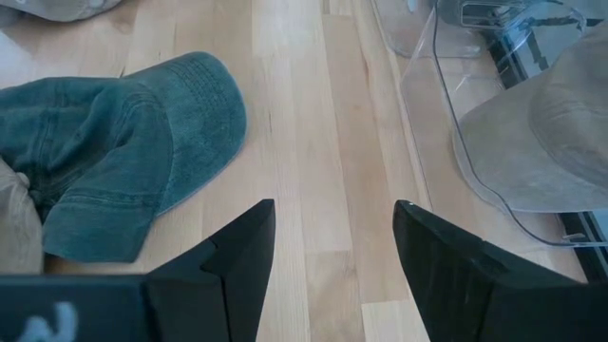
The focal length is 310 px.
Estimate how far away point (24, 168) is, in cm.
26.6
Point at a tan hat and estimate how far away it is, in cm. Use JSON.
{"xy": [535, 132], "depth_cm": 28.8}
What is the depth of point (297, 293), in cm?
27.3
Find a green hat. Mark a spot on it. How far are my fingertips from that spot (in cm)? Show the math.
Where the fingertips would meet: pixel (332, 223), depth ≈ 10.9 cm
Green hat: pixel (117, 142), depth ≈ 27.6 cm
Ahead = object depth - fingertip depth = 27.6 - 10.9 = 16.7 cm
Right of the fingertips ≈ -17.7 cm
Down from the fingertips ≈ -4.3 cm
Total distance = √(ahead² + right² + down²) = √(16.7² + (-17.7)² + (-4.3)²) = 24.7 cm
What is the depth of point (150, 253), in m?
0.27
